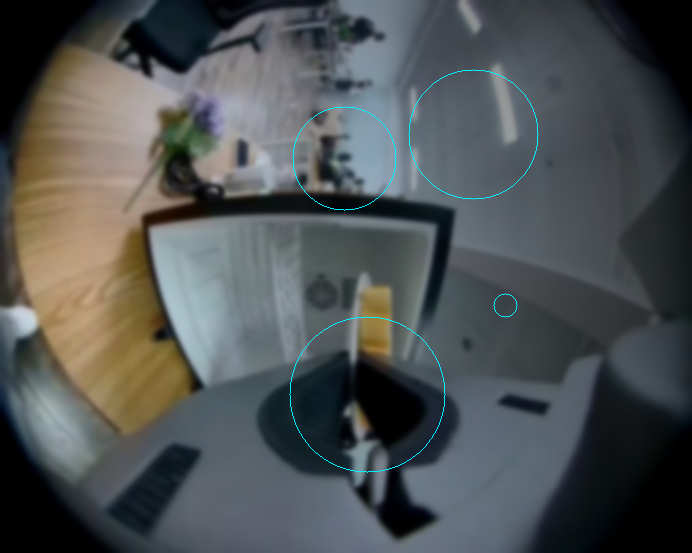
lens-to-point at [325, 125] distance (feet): 11.0
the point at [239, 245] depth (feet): 1.2
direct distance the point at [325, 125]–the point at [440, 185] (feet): 11.1
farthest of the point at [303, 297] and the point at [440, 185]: point at [440, 185]
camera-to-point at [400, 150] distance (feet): 13.5
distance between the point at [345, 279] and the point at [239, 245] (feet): 0.9
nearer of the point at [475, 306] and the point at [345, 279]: point at [345, 279]
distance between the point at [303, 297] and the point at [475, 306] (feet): 10.5
